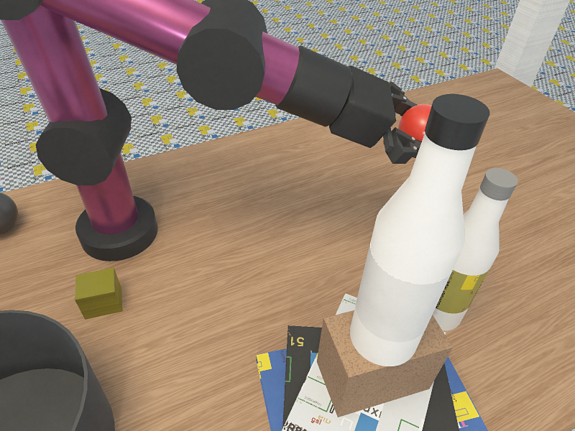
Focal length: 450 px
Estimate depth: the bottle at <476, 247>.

Depth: 0.474 m.

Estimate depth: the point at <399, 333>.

Depth: 0.343 m.

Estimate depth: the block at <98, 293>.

Depth: 0.548 m.

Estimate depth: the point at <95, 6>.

Depth: 0.411 m.

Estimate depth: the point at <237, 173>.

Depth: 0.793 m.

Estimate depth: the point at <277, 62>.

Depth: 0.452 m.

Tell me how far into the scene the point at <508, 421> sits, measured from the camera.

The depth is 0.497 m.

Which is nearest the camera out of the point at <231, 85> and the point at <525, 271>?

The point at <231, 85> is the nearer one.

